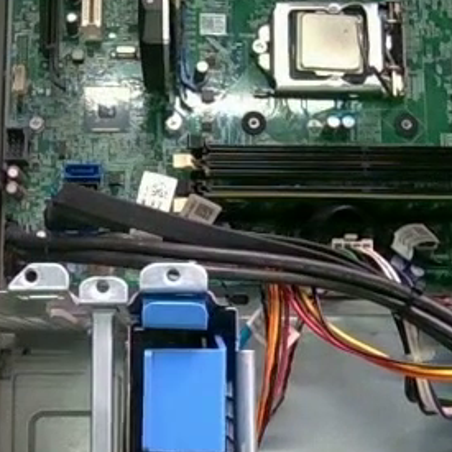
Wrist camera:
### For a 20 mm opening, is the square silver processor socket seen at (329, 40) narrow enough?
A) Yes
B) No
B

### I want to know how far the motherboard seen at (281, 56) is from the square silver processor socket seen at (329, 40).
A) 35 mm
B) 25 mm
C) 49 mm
B

